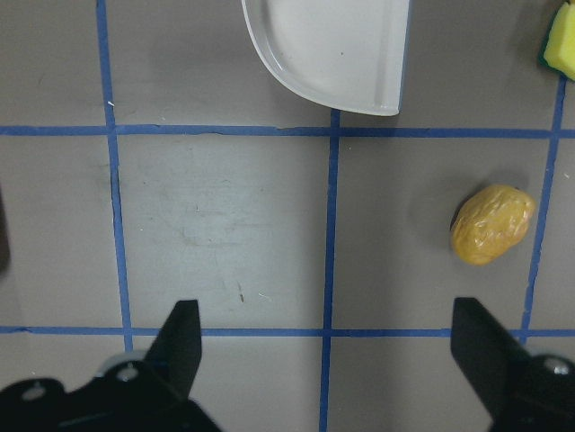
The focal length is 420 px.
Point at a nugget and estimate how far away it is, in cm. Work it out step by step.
Pixel: (492, 225)
Edges: (453, 248), (528, 195)
Span in pixels = √((528 − 453)² + (248 − 195)²) = 92 px
Actual span ≈ 9.3 cm
Distance = focal length × actual span ÷ span in pixels = 420 × 9.3 ÷ 92 = 42.5 cm
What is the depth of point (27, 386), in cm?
9.2
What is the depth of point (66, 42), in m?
0.44
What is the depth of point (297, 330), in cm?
48.2
